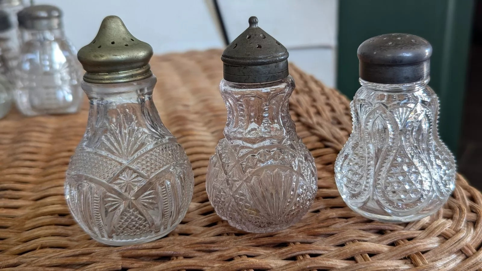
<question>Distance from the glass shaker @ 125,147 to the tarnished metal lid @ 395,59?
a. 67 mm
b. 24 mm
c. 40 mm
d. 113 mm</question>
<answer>d.</answer>
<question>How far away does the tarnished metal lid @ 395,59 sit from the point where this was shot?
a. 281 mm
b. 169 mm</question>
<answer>a.</answer>
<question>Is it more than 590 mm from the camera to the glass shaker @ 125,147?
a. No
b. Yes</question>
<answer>a.</answer>
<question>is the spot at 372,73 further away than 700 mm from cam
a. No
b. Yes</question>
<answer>a.</answer>
